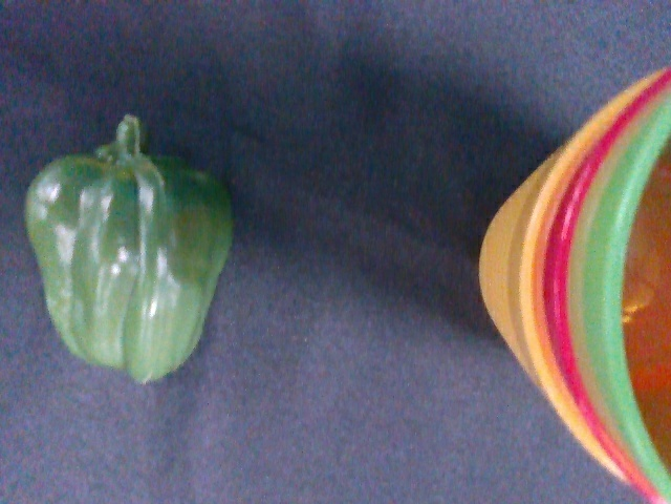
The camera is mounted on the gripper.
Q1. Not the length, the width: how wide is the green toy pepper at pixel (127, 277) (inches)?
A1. 2.0 in

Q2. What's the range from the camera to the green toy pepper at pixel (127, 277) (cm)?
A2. 14.9 cm

